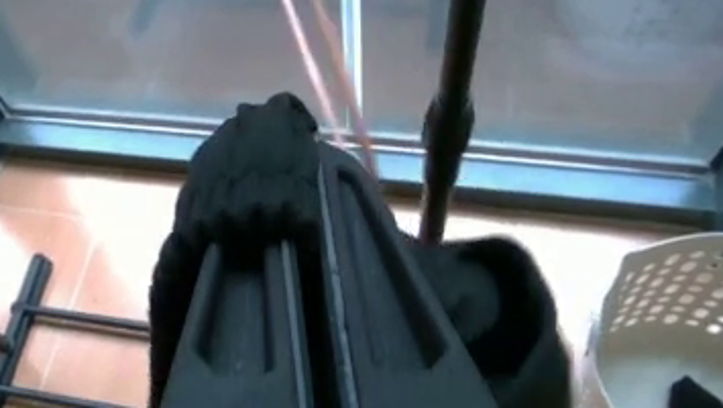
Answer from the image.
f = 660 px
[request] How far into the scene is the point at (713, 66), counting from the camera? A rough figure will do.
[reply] It's roughly 44 in from the lens.
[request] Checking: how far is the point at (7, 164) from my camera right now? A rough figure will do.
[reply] Around 55 in.
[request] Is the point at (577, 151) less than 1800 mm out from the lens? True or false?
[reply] True
